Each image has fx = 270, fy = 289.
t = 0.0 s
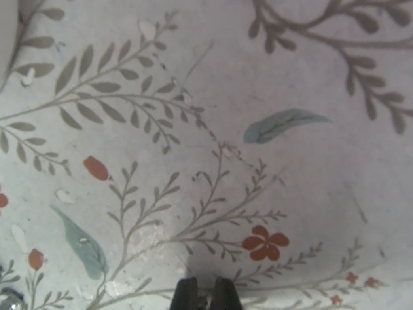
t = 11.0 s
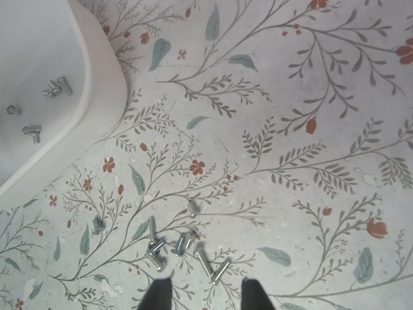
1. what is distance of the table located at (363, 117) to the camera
7.6 in
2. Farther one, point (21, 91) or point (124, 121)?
Point (21, 91)
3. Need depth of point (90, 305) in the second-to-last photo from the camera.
4.5 in
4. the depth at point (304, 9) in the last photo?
8.3 in
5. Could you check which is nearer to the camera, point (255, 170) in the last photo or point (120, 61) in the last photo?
Point (255, 170) in the last photo
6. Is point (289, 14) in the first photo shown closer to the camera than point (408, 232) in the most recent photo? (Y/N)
Y
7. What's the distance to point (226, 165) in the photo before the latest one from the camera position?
3.4 in
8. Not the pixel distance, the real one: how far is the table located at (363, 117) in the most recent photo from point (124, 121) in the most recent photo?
8.6 in
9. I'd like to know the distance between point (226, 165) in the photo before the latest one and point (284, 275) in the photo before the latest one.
1.7 in
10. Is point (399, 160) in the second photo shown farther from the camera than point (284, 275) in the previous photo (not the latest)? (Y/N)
Y
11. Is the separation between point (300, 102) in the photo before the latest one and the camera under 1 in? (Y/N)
N
